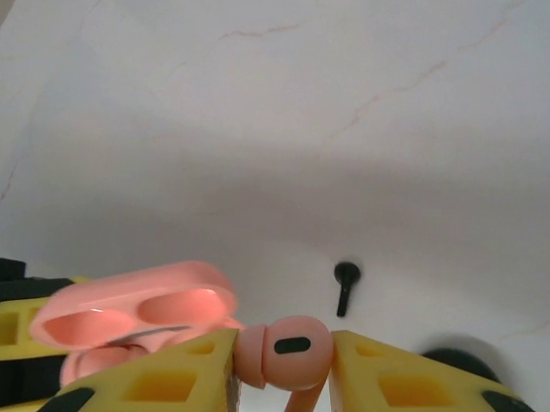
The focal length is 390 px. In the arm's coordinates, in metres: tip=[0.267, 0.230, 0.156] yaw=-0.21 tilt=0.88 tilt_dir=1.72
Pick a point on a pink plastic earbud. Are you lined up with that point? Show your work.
Pink plastic earbud: pixel (284, 350)
Where the gripper would land, going straight down: (286, 348)
Offset right in the picture ≈ 0.005 m
Offset up in the picture ≈ -0.001 m
Picture right, in the arm's axes = (cos(yaw), sin(yaw)) = (cos(-0.21), sin(-0.21)) = (0.978, -0.208)
Picture up, in the arm's axes = (-sin(yaw), cos(yaw)) = (0.208, 0.978)
Move = offset right × picture right + offset up × picture up = 0.005 × (0.978, -0.208) + (-0.001) × (0.208, 0.978) = (0.005, -0.002) m
New position = tip + move = (0.267, 0.230) + (0.005, -0.002) = (0.272, 0.228) m
Length of the move = √(0.005² + (-0.002)²) = 0.005 m
Lined up (within 0.02 m)? 0.005 < 0.02, so yes
